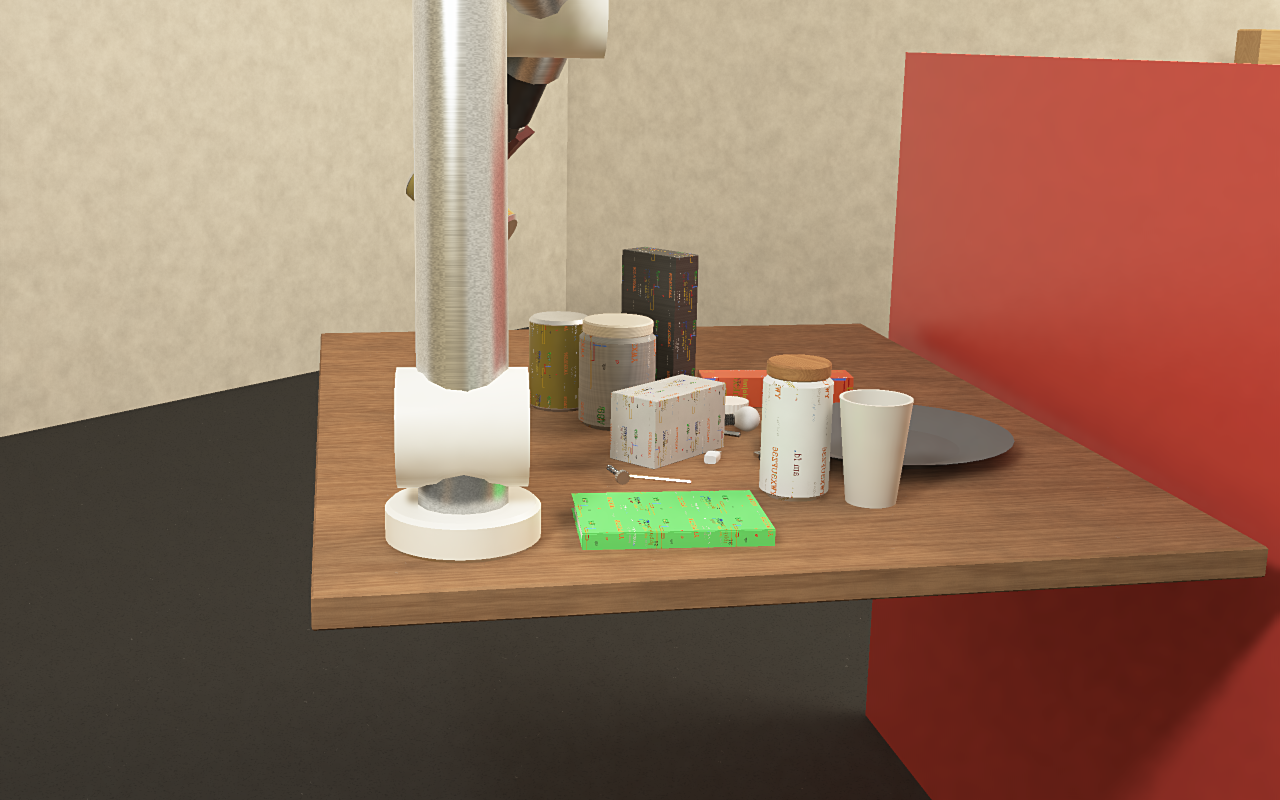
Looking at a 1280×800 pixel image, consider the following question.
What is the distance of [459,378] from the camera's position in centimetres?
125.5

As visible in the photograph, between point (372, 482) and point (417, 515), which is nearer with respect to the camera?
point (417, 515)

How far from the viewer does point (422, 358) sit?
4.163ft

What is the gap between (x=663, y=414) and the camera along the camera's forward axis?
1.54 metres

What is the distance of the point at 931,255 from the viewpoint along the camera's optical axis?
221.7 cm

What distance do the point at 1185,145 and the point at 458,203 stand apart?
0.79 meters

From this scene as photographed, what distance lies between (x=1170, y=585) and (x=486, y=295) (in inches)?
32.67

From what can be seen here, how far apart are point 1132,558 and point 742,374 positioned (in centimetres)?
61.6

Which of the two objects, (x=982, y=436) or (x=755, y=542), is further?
(x=982, y=436)

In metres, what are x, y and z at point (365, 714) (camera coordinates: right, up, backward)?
(-0.465, -0.533, -2.520)

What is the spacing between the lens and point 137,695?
2574 mm

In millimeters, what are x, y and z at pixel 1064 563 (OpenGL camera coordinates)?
(373, -144, -1306)

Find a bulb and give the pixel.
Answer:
(743, 418)

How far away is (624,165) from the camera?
5.78 meters

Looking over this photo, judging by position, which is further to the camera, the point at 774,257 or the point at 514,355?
the point at 774,257

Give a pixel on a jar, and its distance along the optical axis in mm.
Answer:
(796, 427), 1423 mm

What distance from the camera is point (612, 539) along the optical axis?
1298 millimetres

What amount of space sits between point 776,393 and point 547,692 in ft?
4.38

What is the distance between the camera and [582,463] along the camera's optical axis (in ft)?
5.12
